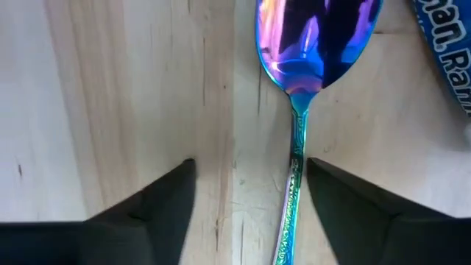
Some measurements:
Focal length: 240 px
Query: left or right of the jaws: the spoon
Result: right
Query: Which way, up or down in its own camera frame, should the end effector shift to point directly at the spoon?
Result: up
